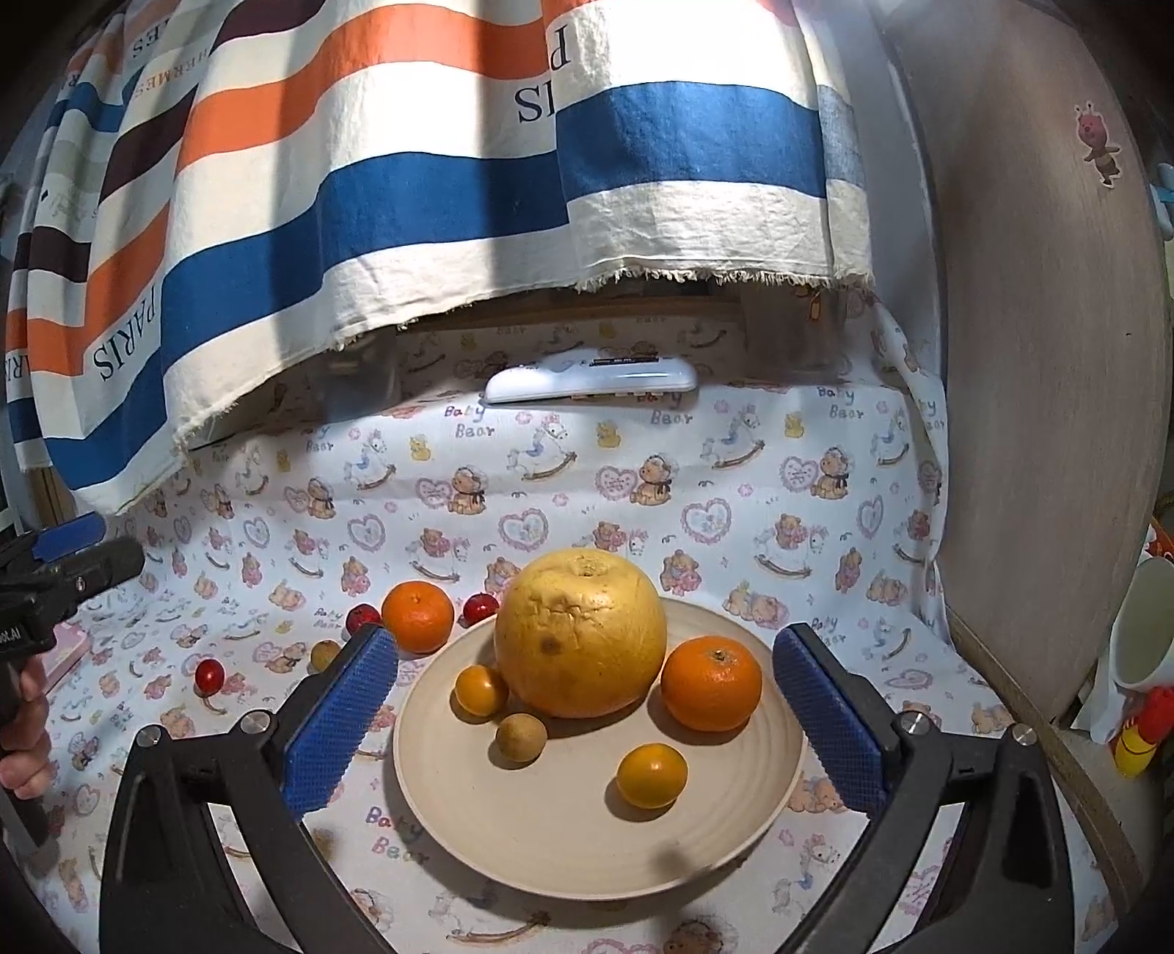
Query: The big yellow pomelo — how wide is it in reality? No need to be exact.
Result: about 3 in
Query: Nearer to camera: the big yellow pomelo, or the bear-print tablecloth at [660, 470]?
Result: the big yellow pomelo
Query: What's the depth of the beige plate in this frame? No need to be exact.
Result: about 6 in
